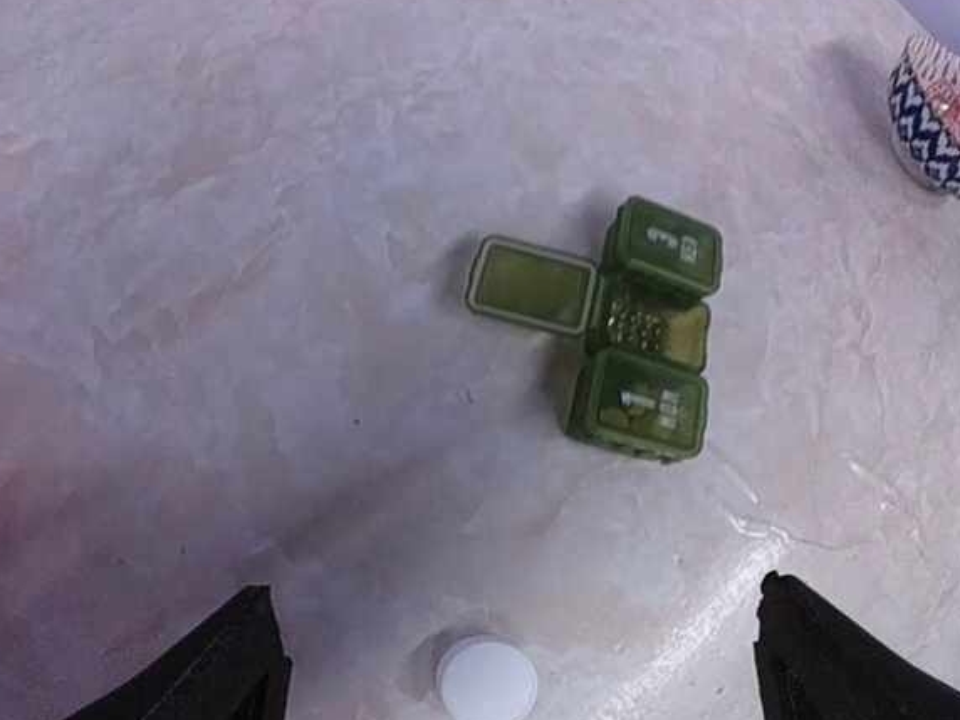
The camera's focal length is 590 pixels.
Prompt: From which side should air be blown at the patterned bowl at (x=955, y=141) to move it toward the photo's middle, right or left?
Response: right

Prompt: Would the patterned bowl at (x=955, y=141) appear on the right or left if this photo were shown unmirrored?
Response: right

